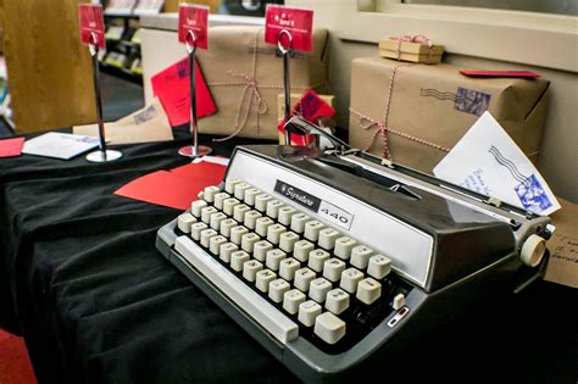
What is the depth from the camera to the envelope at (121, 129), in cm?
131.2
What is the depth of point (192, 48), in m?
1.169
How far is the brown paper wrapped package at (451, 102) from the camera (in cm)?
90.7
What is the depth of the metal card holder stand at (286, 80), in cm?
104.3
